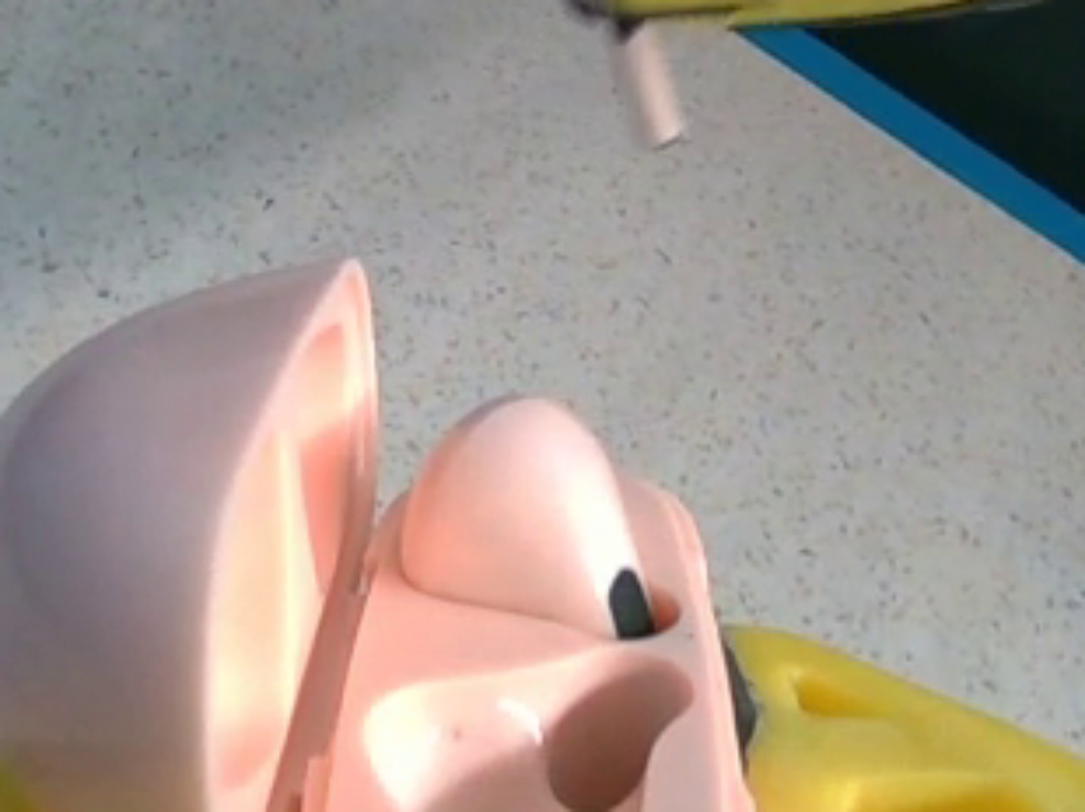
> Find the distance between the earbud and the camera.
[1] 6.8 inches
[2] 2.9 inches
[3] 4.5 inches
2
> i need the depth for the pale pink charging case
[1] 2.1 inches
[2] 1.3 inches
1
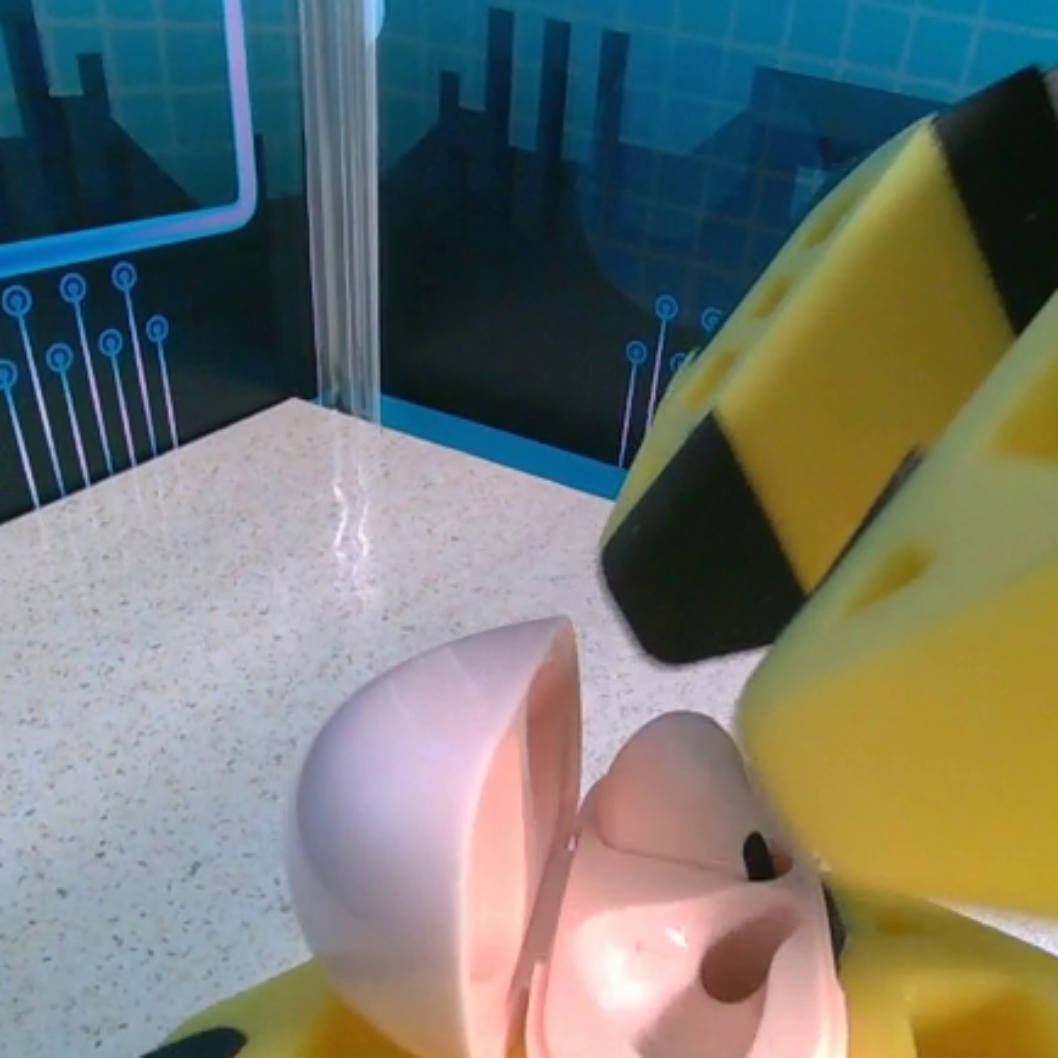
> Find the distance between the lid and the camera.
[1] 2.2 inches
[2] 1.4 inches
1
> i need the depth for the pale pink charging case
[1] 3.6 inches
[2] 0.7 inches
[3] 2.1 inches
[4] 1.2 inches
3
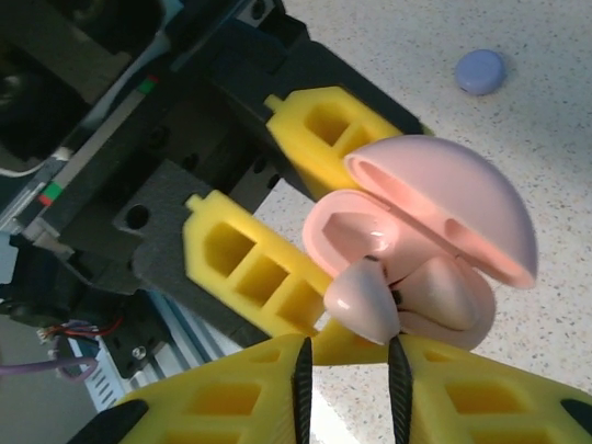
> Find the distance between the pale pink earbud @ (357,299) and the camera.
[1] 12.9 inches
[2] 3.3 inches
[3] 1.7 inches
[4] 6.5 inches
2
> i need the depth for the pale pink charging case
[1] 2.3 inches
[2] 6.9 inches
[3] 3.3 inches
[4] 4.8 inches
3
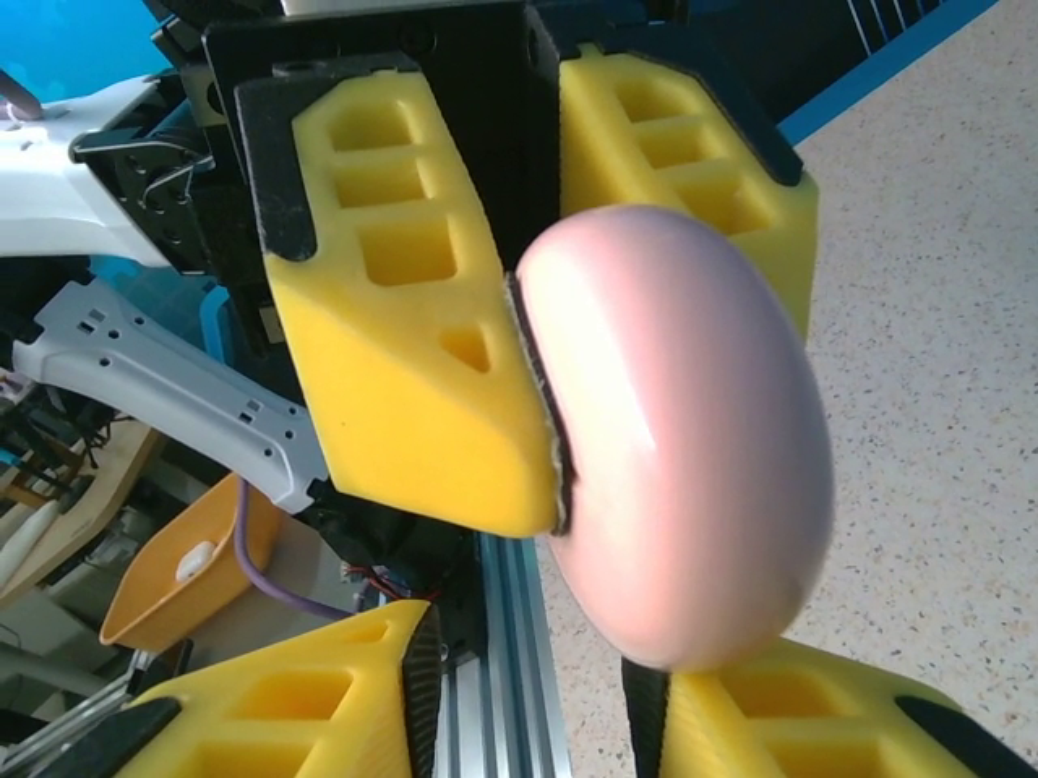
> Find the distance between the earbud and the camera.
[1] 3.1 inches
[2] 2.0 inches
2
